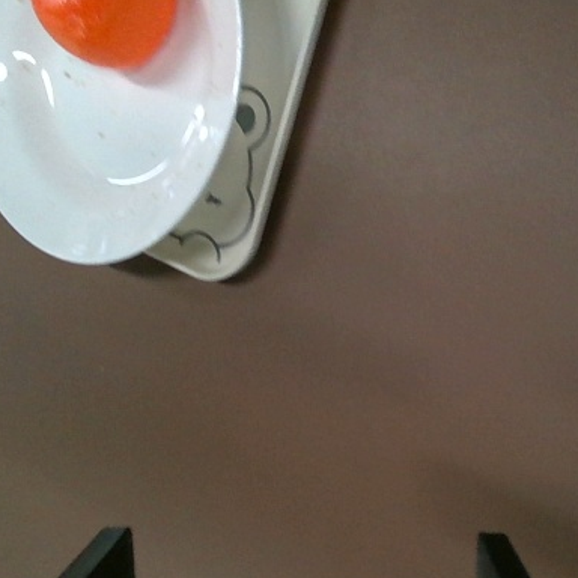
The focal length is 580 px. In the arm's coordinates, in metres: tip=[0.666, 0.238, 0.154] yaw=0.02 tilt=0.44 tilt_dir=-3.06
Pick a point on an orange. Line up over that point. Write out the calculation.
Orange: at (109, 15)
Spot straight below the gripper: (452, 408)
Offset right in the picture ≈ -0.165 m
Offset up in the picture ≈ 0.202 m
Picture right, in the arm's axes = (cos(yaw), sin(yaw)) = (cos(0.02), sin(0.02)) = (1.000, 0.020)
Picture up, in the arm's axes = (-sin(yaw), cos(yaw)) = (-0.020, 1.000)
Move = offset right * picture right + offset up * picture up = -0.165 * (1.000, 0.020) + 0.202 * (-0.020, 1.000) = (-0.169, 0.199) m
Goal = tip + move = (0.666, 0.238) + (-0.169, 0.199) = (0.497, 0.437) m
Distance to move = sqrt((-0.169)^2 + 0.199^2) = 0.261 m
Lined up before moving (within 0.02 m)? 0.261 >= 0.02, so no
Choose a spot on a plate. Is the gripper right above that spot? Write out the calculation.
Plate: at (95, 158)
Spot straight below the gripper: (452, 408)
Offset right in the picture ≈ -0.233 m
Offset up in the picture ≈ 0.143 m
Picture right, in the arm's axes = (cos(yaw), sin(yaw)) = (cos(0.02), sin(0.02)) = (1.000, 0.020)
Picture up, in the arm's axes = (-sin(yaw), cos(yaw)) = (-0.020, 1.000)
Move = offset right * picture right + offset up * picture up = -0.233 * (1.000, 0.020) + 0.143 * (-0.020, 1.000) = (-0.236, 0.138) m
Goal = tip + move = (0.666, 0.238) + (-0.236, 0.138) = (0.430, 0.376) m
Distance to move = sqrt((-0.236)^2 + 0.138^2) = 0.273 m
Lined up (within 0.02 m)? 0.273 >= 0.02, so no
